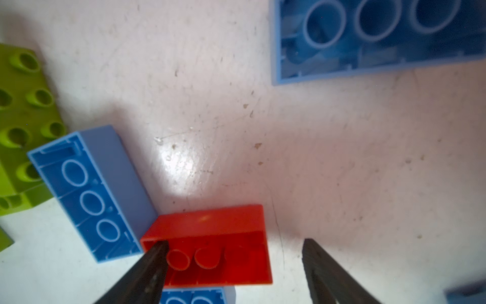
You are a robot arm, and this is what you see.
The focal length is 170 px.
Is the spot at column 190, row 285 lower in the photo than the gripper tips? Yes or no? yes
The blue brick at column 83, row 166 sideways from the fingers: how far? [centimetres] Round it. left: 7cm
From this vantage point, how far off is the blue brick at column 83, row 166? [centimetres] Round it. 8cm
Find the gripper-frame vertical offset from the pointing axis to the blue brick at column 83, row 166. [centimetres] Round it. up: 5cm
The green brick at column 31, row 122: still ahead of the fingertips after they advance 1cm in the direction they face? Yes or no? yes
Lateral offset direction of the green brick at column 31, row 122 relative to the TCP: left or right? left
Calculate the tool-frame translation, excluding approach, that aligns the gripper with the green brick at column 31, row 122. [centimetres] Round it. left: 10cm; up: 6cm
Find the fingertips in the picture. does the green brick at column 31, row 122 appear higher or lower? higher
